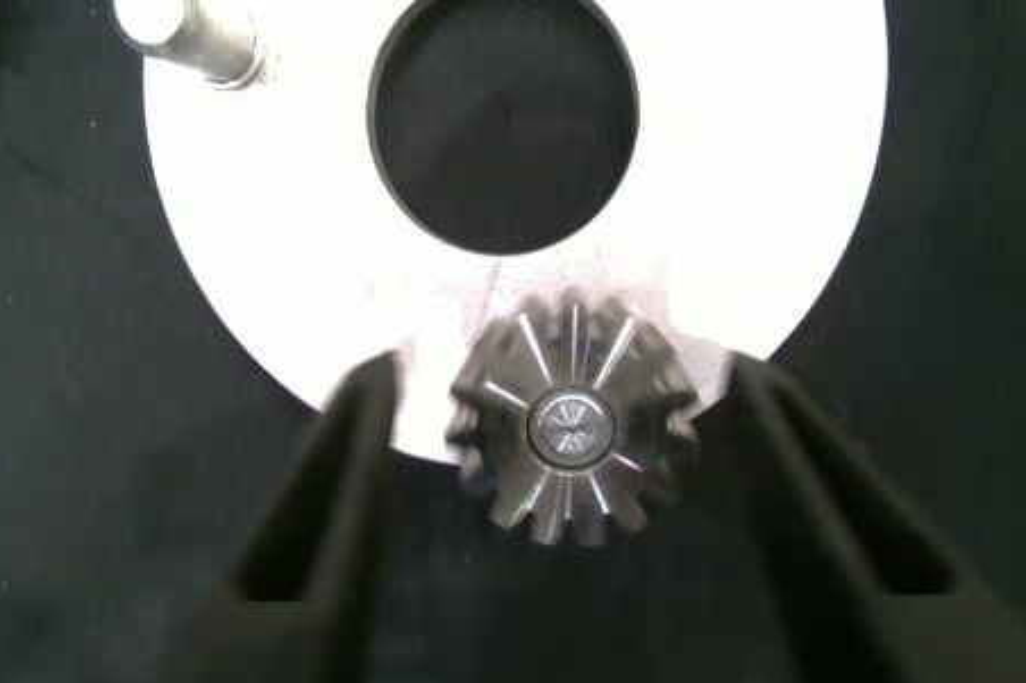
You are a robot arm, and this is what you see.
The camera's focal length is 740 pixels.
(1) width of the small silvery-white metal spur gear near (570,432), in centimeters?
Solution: 3.6 cm
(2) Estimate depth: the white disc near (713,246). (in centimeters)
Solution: 13.8 cm
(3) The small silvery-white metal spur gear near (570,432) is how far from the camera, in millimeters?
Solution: 113 mm
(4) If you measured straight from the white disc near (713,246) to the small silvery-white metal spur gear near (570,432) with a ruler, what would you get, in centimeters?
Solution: 5.2 cm
